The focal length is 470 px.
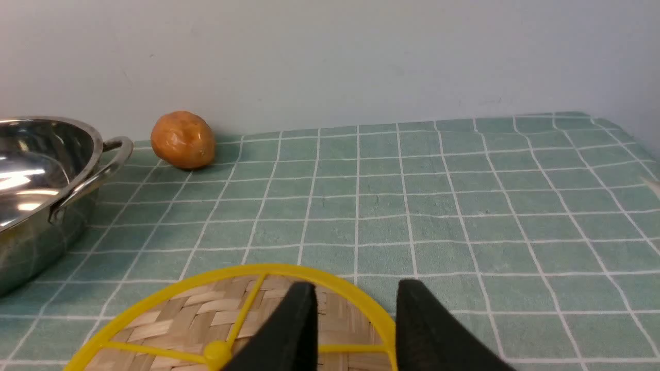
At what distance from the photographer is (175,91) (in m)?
0.562

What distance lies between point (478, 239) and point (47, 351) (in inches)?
13.07

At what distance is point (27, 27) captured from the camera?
1.714 feet

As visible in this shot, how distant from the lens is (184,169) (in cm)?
53.3

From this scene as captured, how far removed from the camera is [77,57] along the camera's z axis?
541mm

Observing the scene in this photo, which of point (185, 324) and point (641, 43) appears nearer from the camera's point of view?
point (185, 324)

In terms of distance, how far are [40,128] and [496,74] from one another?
1.650ft

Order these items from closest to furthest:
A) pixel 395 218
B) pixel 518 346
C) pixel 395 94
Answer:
pixel 518 346
pixel 395 218
pixel 395 94

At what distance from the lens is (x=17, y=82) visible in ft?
1.847

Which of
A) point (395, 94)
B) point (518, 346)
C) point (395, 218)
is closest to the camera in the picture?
point (518, 346)

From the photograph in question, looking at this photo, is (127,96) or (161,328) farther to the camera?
(127,96)

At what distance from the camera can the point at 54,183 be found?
0.509 metres

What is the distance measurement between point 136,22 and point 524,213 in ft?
1.467

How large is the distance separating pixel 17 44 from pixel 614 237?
2.105 feet

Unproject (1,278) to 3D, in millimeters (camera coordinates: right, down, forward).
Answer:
(-260, 65, 361)

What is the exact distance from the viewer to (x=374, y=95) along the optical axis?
21.90 inches

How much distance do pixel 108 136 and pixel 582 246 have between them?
55.2 cm

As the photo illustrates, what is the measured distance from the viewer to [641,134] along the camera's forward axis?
0.575 m

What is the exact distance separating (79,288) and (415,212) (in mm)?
289

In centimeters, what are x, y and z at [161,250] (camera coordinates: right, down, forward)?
(-15.7, 5.0, 41.5)

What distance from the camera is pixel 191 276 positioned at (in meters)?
0.382

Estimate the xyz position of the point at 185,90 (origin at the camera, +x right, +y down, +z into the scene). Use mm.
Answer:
(-185, -123, 561)

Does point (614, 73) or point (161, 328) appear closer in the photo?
point (161, 328)
